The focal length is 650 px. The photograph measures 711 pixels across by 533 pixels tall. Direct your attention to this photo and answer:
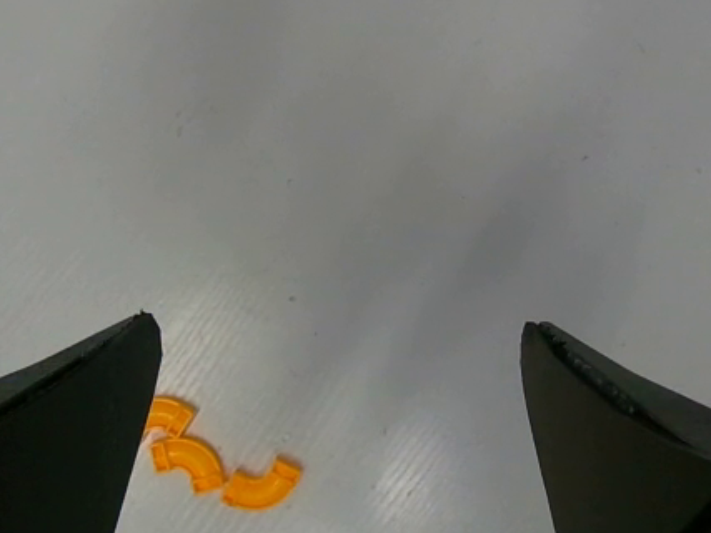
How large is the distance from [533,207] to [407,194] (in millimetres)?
72

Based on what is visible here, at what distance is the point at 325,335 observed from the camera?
1.166ft

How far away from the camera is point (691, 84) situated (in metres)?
0.375

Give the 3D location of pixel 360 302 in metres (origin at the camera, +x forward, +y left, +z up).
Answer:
(0.357, -0.003, -0.019)

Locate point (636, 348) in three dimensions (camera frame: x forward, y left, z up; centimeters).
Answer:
(36.6, -15.9, -4.7)

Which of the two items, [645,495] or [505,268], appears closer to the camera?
[645,495]

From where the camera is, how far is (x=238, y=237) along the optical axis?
35.5 cm

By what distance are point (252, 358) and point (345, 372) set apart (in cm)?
5.1

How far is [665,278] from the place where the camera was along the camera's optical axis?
1.209ft

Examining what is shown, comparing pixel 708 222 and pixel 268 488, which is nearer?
pixel 268 488

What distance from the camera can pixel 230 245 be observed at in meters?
0.354

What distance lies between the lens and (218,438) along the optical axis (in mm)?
350

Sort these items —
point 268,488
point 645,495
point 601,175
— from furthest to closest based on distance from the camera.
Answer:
point 601,175 > point 268,488 > point 645,495

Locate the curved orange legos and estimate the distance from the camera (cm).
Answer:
(208,463), 34.5 cm

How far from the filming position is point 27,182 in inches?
13.74

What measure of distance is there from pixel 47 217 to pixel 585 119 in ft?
0.995

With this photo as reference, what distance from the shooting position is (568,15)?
1.220ft

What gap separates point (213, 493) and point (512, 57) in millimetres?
292
